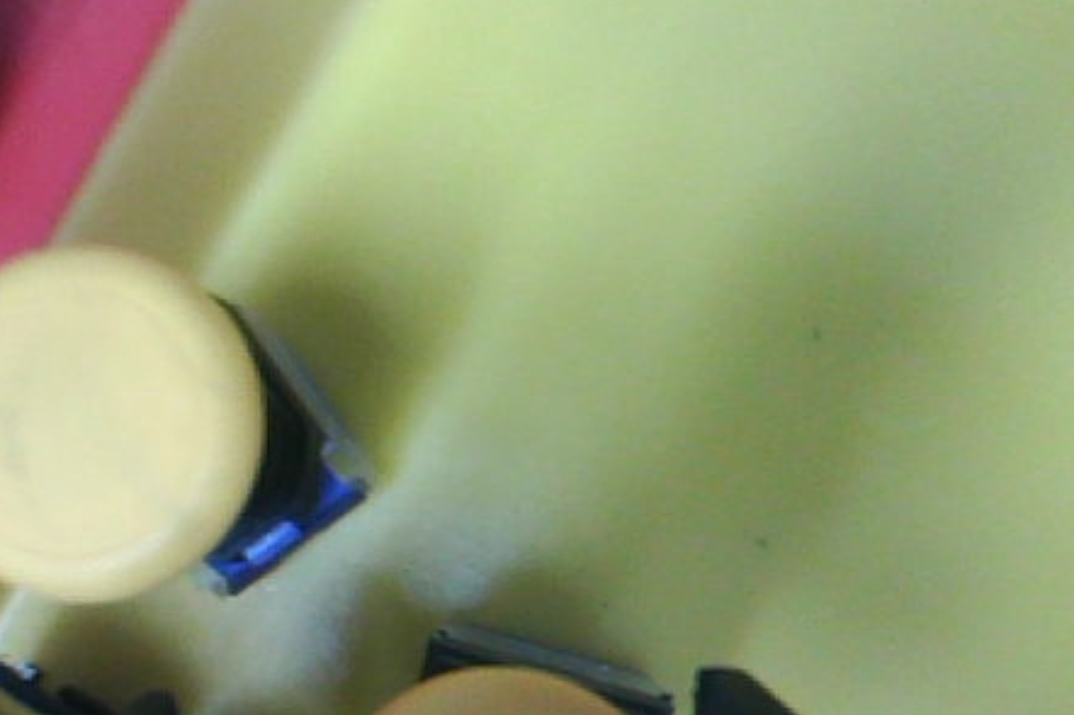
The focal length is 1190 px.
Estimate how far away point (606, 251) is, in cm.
19.8
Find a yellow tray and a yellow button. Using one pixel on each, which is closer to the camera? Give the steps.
Yellow tray: at (732, 254), depth ≈ 19.5 cm
Yellow button: at (88, 395), depth ≈ 12.7 cm
Depths: 12.7 < 19.5
Closer: yellow button
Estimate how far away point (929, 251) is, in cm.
19.2
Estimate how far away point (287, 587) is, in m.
0.200
